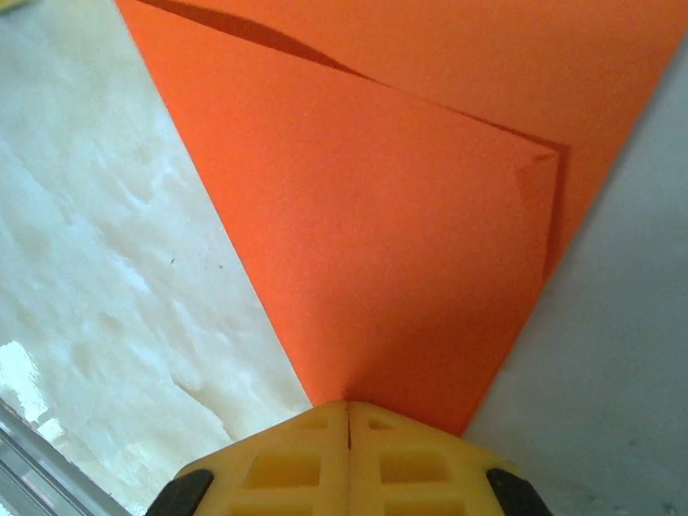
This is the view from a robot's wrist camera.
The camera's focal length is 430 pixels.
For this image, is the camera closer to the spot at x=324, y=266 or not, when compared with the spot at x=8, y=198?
yep
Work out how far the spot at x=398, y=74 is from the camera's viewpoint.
6.5 centimeters, roughly.
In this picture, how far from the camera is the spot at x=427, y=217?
Around 6.9 centimeters.
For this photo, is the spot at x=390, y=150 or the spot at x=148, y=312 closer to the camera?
Should be the spot at x=390, y=150.
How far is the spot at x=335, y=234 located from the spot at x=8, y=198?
I get 12.5 centimeters.
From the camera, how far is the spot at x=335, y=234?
The spot at x=335, y=234 sits about 7.9 centimeters away.
